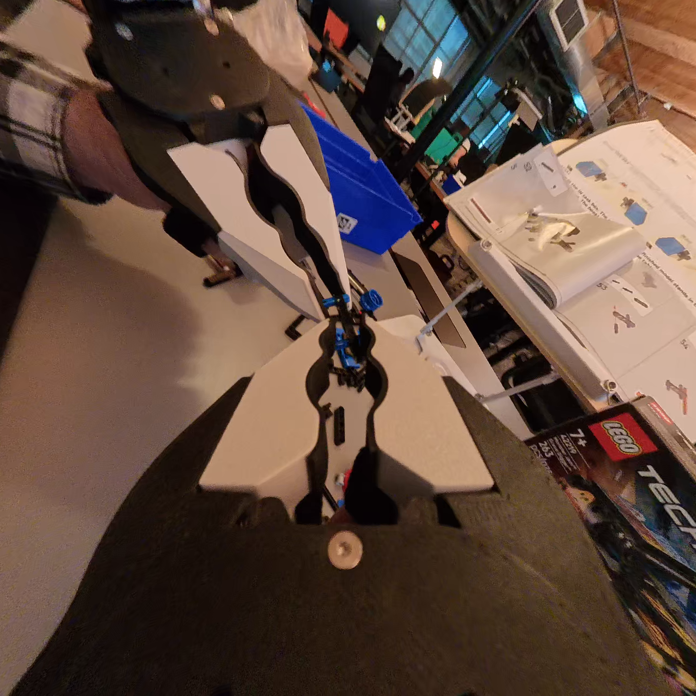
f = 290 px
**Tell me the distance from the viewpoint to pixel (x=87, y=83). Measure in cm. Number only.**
17.9

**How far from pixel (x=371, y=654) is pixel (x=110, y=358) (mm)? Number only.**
238

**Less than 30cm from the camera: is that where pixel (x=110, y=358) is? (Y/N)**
Y

